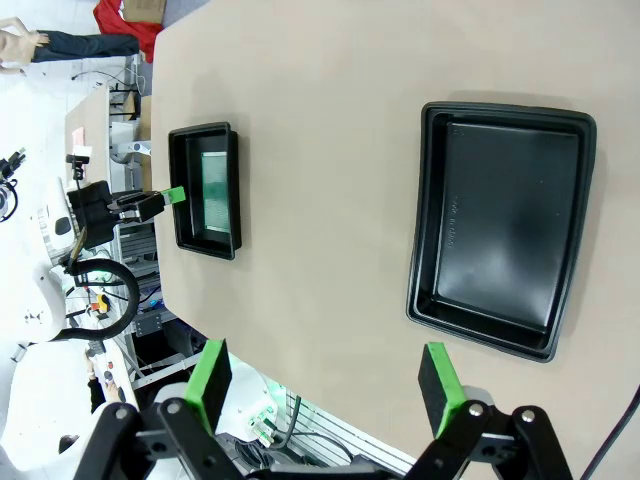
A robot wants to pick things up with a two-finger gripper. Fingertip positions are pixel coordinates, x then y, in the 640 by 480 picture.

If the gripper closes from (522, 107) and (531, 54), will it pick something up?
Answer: No

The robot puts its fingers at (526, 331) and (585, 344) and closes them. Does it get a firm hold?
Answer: No

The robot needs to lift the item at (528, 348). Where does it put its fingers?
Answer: [[538, 253], [602, 262]]

